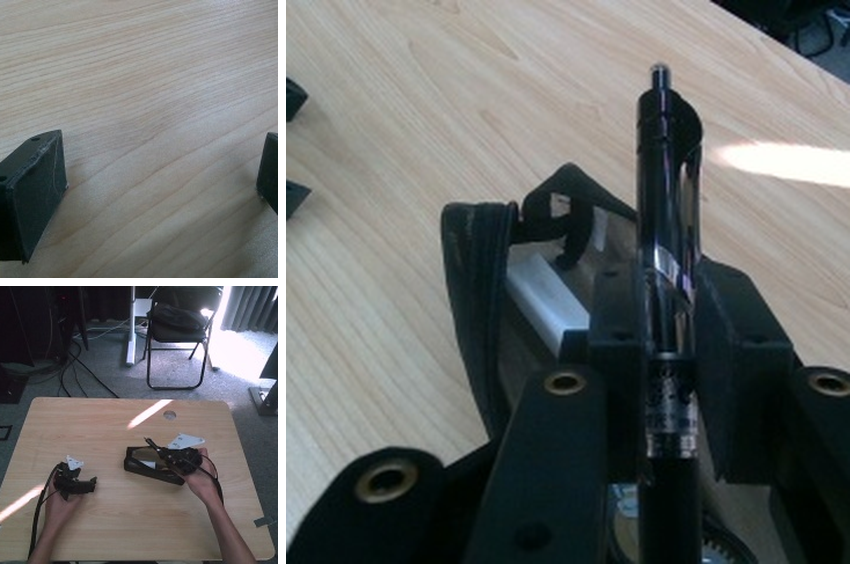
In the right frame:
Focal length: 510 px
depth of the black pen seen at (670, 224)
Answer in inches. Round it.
Roughly 5 inches.
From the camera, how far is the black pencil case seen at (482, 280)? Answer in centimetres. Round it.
Roughly 17 centimetres.
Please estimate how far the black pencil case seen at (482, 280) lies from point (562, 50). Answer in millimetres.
Roughly 267 millimetres.
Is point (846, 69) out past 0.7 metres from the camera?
Yes.
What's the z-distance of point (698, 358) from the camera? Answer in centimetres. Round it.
Roughly 10 centimetres.
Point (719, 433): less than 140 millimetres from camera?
Yes.
